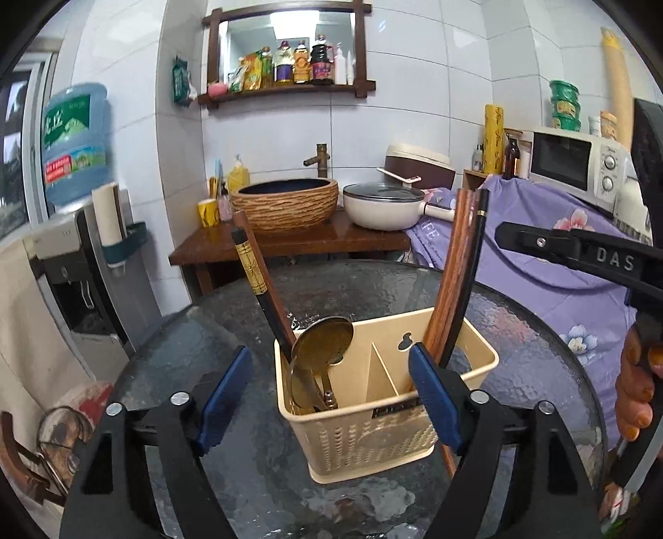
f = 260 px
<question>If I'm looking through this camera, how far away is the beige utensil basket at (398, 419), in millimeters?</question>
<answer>Close to 139 millimeters.</answer>
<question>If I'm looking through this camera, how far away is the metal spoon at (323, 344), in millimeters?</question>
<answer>Close to 166 millimeters.</answer>
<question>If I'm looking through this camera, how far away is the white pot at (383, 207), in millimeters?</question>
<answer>Close to 741 millimeters.</answer>
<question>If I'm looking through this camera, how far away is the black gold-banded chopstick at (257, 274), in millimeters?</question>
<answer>Close to 145 millimeters.</answer>
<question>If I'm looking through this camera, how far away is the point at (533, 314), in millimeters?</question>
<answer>Close to 404 millimeters.</answer>
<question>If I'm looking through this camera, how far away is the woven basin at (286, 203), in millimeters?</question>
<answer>Close to 720 millimeters.</answer>
